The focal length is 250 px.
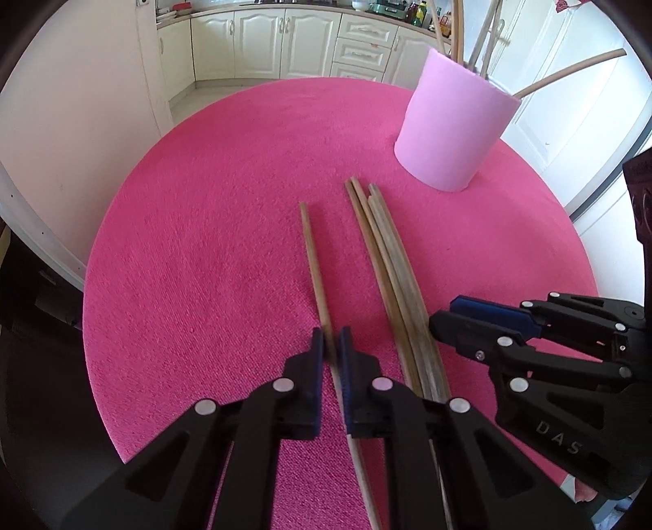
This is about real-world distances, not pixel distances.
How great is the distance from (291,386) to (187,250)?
0.382 ft

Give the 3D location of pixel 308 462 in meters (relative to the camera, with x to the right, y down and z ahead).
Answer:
(-0.010, 0.098, 0.102)

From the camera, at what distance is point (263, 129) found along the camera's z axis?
0.698ft

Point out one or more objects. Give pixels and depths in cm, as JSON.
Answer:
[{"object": "pink cloth-covered table", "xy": [228, 195], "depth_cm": 17.0}, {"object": "pink cylindrical holder", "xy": [452, 130], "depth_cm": 15.4}, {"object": "single wooden stick", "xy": [312, 261], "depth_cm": 15.3}]

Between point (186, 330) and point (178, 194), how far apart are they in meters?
0.109

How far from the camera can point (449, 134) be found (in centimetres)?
15.8

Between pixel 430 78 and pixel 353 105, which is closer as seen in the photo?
pixel 430 78

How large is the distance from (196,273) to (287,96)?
0.246 metres

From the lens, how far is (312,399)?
0.077 meters

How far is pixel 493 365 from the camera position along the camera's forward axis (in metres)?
0.090

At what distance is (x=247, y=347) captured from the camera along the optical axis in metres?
0.127

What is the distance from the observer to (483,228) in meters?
0.193

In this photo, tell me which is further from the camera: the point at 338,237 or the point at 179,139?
the point at 179,139

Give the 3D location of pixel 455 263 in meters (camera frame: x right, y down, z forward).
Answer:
(0.095, -0.007, 0.171)

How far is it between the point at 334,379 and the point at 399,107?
334 millimetres

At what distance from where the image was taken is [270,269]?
0.149 meters

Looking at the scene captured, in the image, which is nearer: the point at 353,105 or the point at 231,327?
the point at 231,327

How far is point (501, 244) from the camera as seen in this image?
189 millimetres
